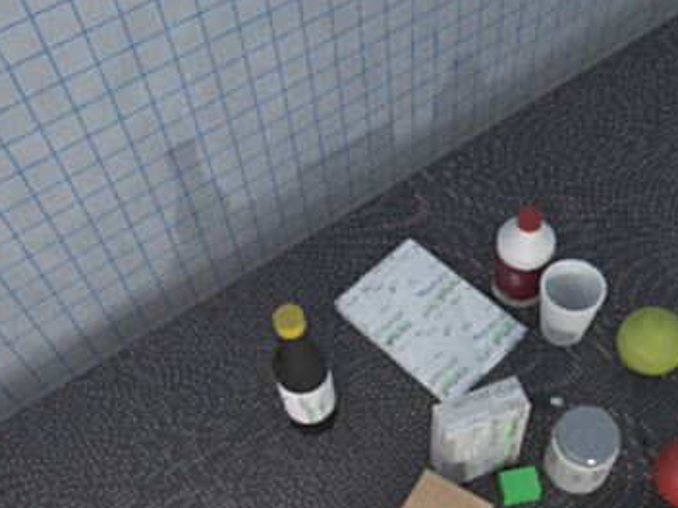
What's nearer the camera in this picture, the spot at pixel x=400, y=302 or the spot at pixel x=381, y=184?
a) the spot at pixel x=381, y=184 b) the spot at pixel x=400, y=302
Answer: b) the spot at pixel x=400, y=302
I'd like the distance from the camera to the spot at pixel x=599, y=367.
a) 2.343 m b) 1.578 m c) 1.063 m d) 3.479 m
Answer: c) 1.063 m
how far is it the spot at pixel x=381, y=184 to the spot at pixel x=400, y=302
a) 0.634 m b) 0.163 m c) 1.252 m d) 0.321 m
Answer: d) 0.321 m
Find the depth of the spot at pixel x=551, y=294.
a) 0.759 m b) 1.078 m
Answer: b) 1.078 m
